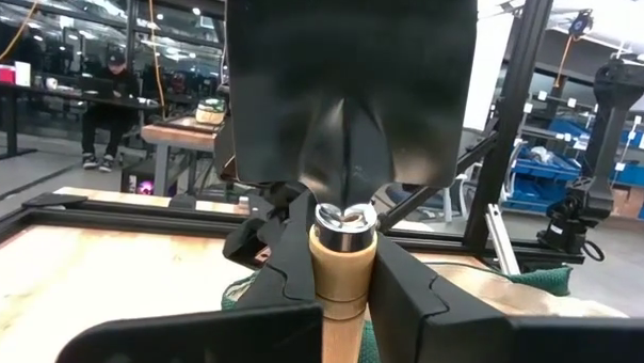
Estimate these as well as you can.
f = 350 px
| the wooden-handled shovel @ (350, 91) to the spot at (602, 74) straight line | 83.0 centimeters. |
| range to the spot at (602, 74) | 67.2 centimeters. |
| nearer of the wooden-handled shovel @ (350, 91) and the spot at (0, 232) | The wooden-handled shovel @ (350, 91). |
